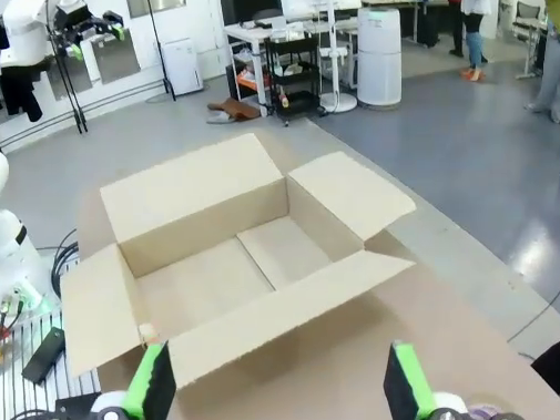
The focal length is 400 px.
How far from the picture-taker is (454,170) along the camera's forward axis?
2.51 metres

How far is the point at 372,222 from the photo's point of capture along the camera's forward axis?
62.2cm

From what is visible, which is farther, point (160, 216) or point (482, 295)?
point (482, 295)

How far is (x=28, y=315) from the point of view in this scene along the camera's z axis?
83.7cm

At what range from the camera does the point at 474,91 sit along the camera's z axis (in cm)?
360.4

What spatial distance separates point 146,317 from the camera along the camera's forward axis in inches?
24.55

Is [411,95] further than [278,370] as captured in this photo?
Yes

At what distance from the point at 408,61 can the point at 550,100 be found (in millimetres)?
1829

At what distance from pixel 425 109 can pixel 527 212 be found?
1.49 metres

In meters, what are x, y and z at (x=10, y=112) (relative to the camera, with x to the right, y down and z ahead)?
(-2.695, -1.048, 3.281)

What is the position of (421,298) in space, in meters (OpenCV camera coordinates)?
(0.240, 0.145, 0.628)

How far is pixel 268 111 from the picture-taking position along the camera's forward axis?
337.8cm

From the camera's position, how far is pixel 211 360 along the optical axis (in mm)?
412

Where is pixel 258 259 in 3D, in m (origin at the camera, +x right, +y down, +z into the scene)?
(-0.039, 0.093, 0.739)

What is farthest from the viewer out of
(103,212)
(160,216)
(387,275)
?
(103,212)

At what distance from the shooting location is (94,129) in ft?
12.14

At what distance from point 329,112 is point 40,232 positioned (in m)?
2.46

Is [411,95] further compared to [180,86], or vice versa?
[180,86]

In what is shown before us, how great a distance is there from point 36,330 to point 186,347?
1.998ft

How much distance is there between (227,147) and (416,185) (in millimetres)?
1867

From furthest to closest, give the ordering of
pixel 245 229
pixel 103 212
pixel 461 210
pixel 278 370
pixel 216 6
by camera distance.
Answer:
pixel 216 6, pixel 461 210, pixel 103 212, pixel 245 229, pixel 278 370

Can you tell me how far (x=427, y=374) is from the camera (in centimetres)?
51.6

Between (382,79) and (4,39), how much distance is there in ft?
11.48
